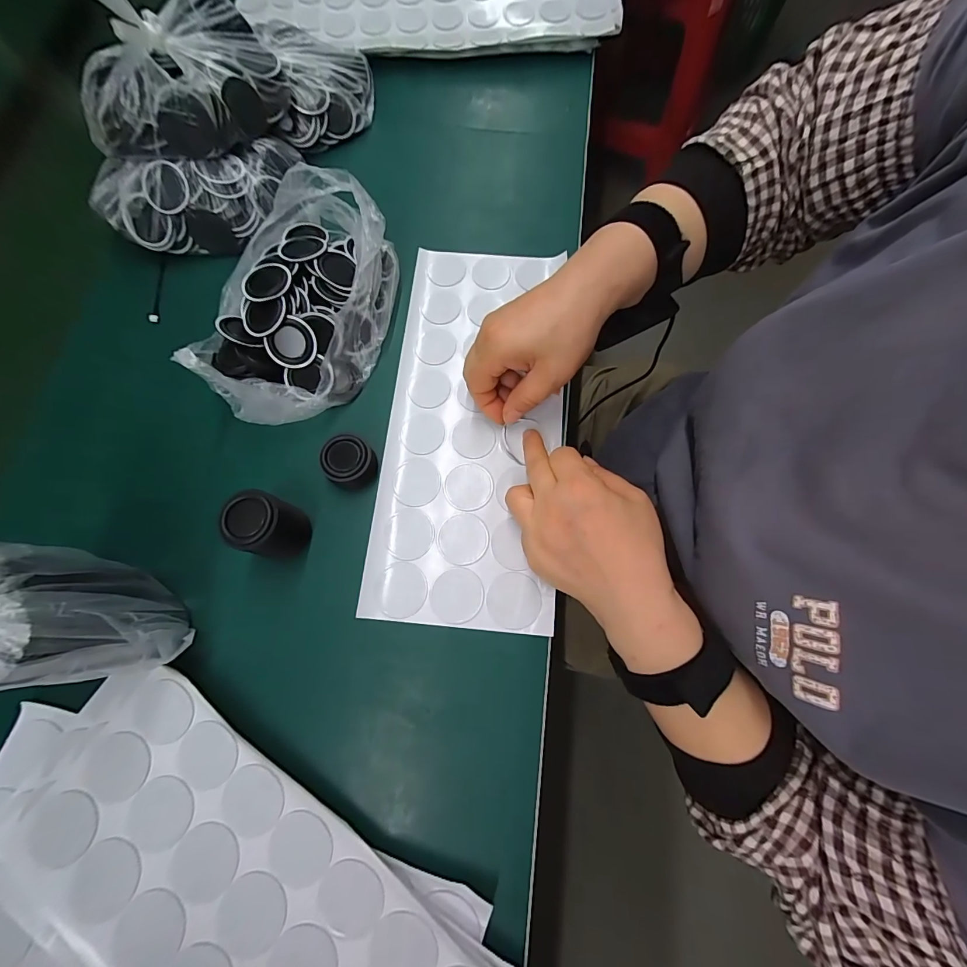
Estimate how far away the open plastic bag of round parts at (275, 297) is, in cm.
32.2
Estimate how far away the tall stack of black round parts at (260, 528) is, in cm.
28.3
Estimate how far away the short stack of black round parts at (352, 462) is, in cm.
31.4
